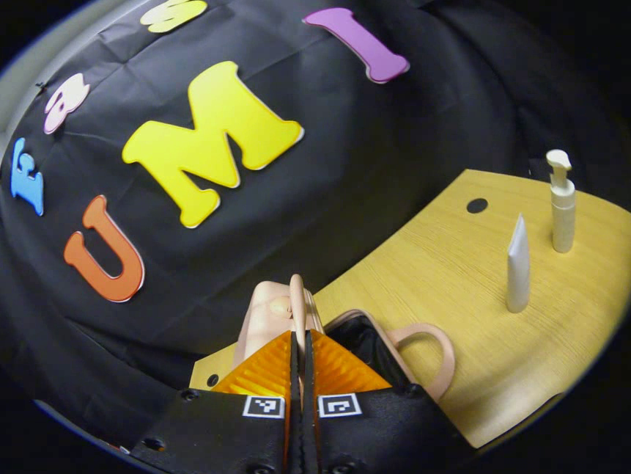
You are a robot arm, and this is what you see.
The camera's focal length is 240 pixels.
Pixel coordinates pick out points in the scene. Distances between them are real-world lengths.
The spot at (312, 254) and the spot at (262, 219) are 6.1 inches apart.
The range from the camera to the spot at (262, 219) is 19.7 inches.
The estimated depth of the spot at (146, 100) from the camera is 14.0 inches.
Measured from the camera, the spot at (273, 184) is 18.8 inches away.
The range from the camera to the spot at (212, 86) is 14.9 inches.
The spot at (312, 254) lies at roughly 21.8 inches from the camera.
